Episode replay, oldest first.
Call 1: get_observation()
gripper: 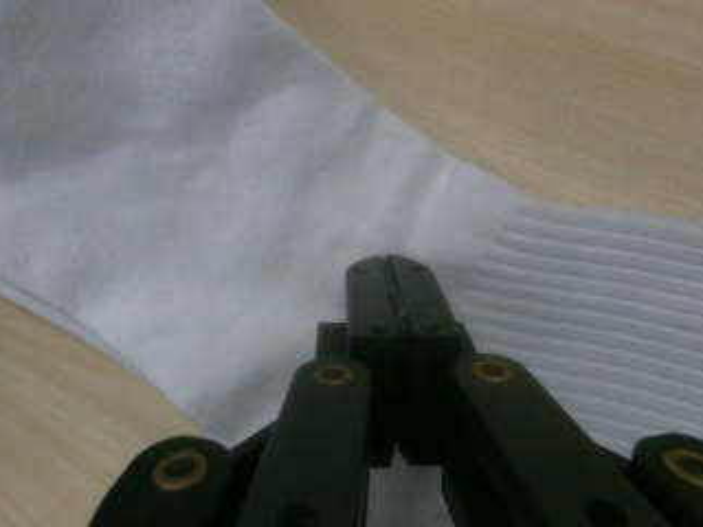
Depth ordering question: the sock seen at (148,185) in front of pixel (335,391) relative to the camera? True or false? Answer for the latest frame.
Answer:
false
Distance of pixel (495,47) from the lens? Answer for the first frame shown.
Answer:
12.3 cm
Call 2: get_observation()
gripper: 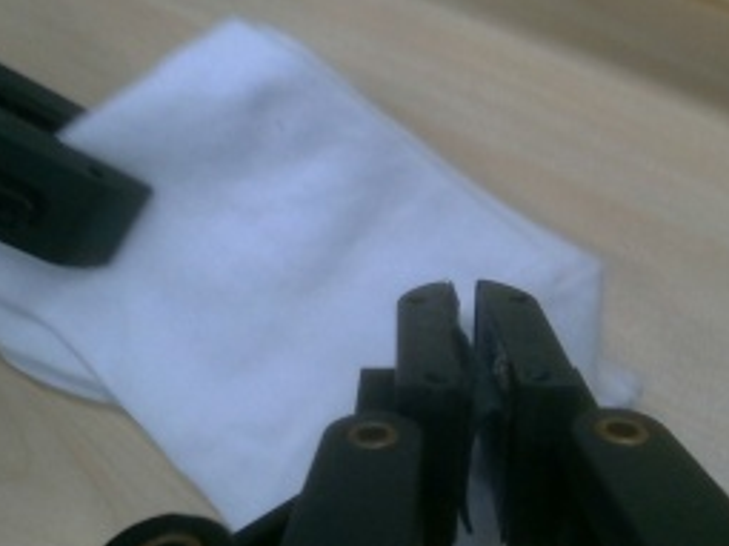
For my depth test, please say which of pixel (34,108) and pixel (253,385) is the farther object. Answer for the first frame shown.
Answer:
pixel (34,108)
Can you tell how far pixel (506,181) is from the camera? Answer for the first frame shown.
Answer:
11.7 cm
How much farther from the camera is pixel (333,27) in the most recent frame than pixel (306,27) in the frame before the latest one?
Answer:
4.4 cm
